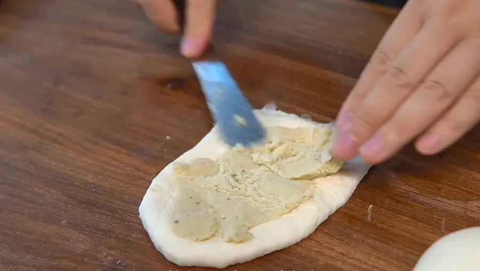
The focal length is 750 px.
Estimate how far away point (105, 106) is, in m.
0.479
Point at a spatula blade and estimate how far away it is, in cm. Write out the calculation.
Position in the image: (229, 104)
Opposite edges: (202, 60), (251, 144)
Apparent size = √((251 − 202)² + (144 − 60)²) = 97 px
Physical size ≈ 5.7 cm
Depth = focal length × physical size ÷ apparent size = 750 × 5.7 ÷ 97 = 44.1 cm
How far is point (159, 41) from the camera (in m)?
0.530
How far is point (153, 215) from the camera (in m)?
0.402
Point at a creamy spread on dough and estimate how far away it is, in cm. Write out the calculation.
Position in the image: (249, 184)
Opposite edges: (169, 223), (329, 146)
Apparent size = √((329 − 169)² + (223 − 146)²) = 178 px
Physical size ≈ 9.8 cm
Depth = focal length × physical size ÷ apparent size = 750 × 9.8 ÷ 178 = 41.3 cm
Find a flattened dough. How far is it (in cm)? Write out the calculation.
Position in the image: (262, 232)
Opposite edges: (145, 229), (366, 173)
Apparent size = √((366 − 145)² + (229 − 173)²) = 228 px
Physical size ≈ 12.1 cm
Depth = focal length × physical size ÷ apparent size = 750 × 12.1 ÷ 228 = 39.8 cm
